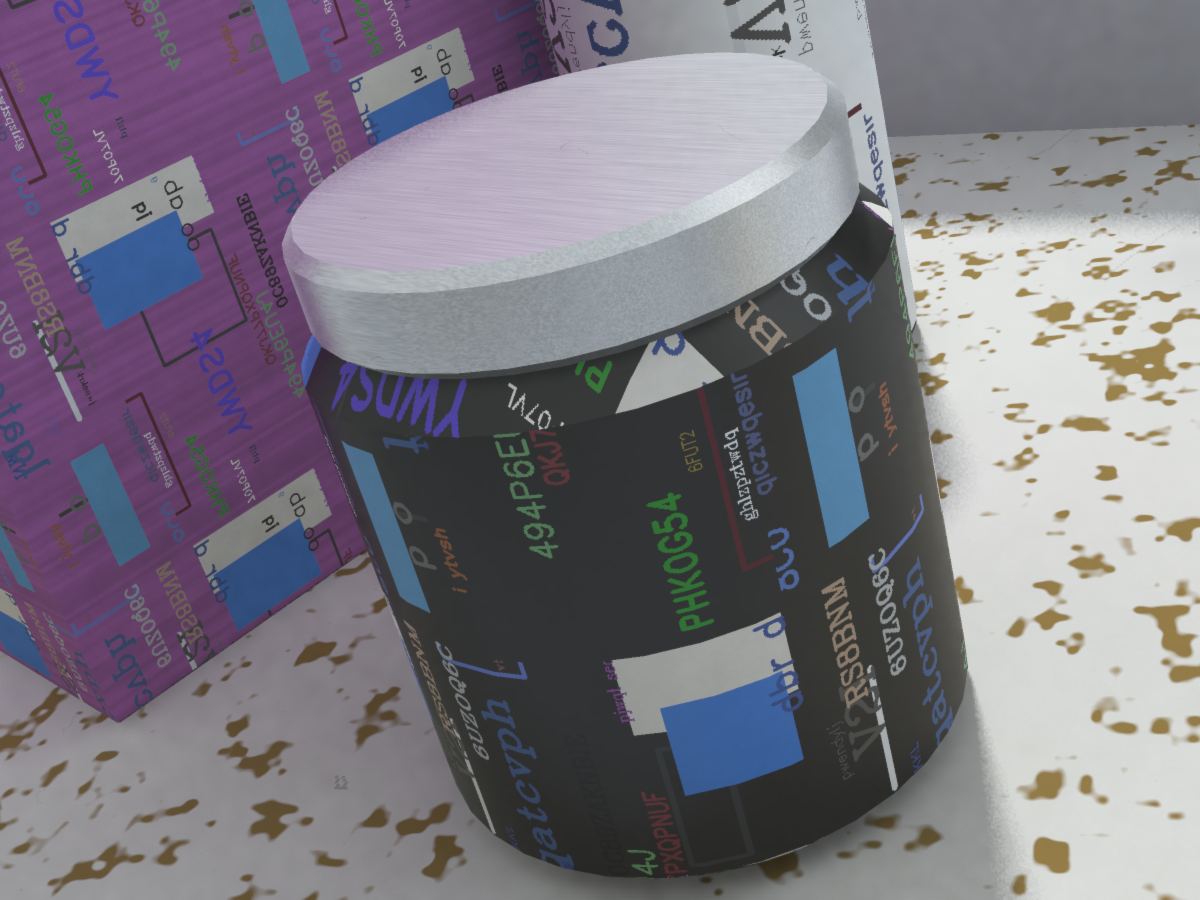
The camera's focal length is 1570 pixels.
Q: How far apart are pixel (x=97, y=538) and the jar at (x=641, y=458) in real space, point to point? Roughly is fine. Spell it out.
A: fourteen centimetres
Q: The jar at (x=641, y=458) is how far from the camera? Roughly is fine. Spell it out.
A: nineteen centimetres
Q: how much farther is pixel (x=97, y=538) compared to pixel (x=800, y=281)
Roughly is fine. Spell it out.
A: ten centimetres
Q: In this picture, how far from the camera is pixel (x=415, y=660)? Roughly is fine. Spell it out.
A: twenty-three centimetres
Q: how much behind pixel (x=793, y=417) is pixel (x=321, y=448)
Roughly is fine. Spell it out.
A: thirteen centimetres
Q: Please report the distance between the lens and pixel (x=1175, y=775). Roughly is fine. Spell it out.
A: twenty-two centimetres
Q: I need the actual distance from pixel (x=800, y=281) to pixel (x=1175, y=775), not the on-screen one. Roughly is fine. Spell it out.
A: nine centimetres
